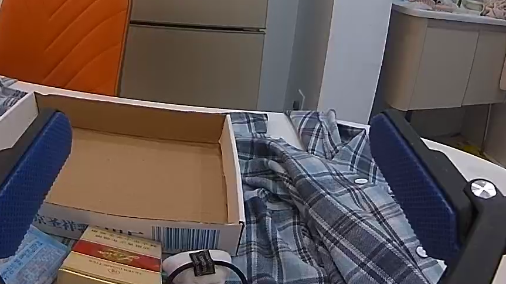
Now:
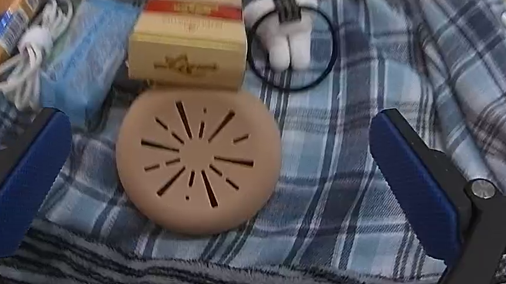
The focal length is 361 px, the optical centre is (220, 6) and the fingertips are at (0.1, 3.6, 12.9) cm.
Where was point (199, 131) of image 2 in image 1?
out of view
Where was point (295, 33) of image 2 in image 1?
out of view
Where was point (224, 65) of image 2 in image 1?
out of view
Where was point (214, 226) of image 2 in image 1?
out of view
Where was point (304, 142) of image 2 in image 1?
out of view
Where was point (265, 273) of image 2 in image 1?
out of view
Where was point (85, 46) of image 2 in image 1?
[16, 266]
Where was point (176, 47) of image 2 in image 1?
[99, 283]
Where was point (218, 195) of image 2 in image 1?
out of view
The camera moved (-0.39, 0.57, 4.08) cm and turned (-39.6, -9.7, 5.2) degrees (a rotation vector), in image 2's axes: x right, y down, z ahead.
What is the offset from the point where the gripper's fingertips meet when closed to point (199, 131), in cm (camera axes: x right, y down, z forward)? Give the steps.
Match in image 1: out of view, so can't triangulate
Depth ≈ 16.7 cm
Right of the camera ≈ -1.0 cm
Down from the camera ≈ 6.1 cm
From the fingertips = (right, down, depth) - fingertips = (-1.0, 6.1, 16.7) - (0.1, 3.6, 12.9) = (-1.1, 2.5, 3.8) cm
Between the fingers? no
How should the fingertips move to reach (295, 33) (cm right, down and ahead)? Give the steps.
Match in image 1: out of view, so can't triangulate
Depth ≈ 21.5 cm
Right of the camera = (x - centre x) · depth / focal length = (295 - 220) · 21.5 / 361 = 4.5 cm
Down from the camera = (y - centre y) · depth / focal length = (33 - 6) · 21.5 / 361 = 1.6 cm
From the fingertips = (right, down, depth) - fingertips = (4.5, 1.6, 21.5) - (0.1, 3.6, 12.9) = (4.4, -2.0, 8.6) cm
Between the fingers? no
